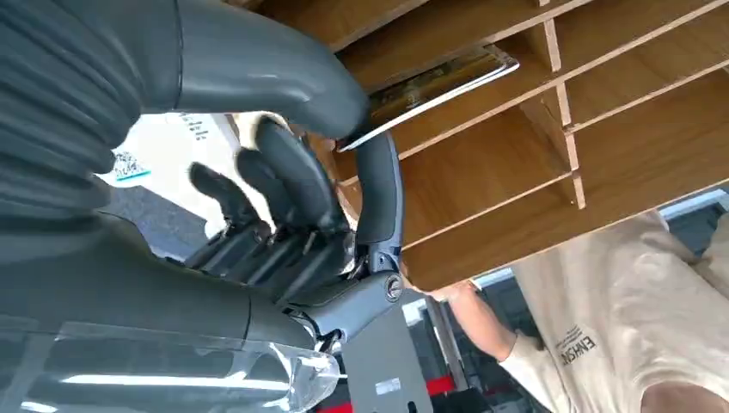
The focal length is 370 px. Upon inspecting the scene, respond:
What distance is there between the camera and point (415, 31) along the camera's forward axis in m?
0.152

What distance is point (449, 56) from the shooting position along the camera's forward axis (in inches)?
5.50

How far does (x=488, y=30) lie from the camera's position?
0.137m

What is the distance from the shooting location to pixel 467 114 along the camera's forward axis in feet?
0.502

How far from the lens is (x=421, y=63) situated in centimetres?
14.1

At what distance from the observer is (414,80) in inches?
5.53

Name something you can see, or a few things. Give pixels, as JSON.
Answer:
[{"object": "card", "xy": [435, 83]}]
